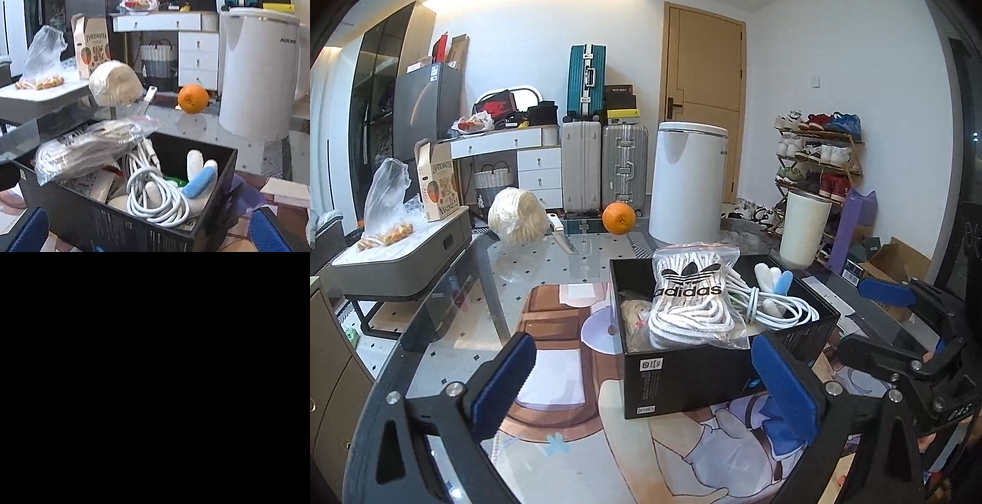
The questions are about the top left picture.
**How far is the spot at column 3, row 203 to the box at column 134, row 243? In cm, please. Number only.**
19.5

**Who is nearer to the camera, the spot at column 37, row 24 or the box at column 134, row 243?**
box at column 134, row 243

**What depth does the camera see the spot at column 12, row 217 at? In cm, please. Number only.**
22.5

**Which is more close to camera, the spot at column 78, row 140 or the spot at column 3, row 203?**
spot at column 78, row 140

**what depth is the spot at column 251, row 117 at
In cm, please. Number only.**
40.2

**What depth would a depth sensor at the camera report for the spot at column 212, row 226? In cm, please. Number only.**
16.7

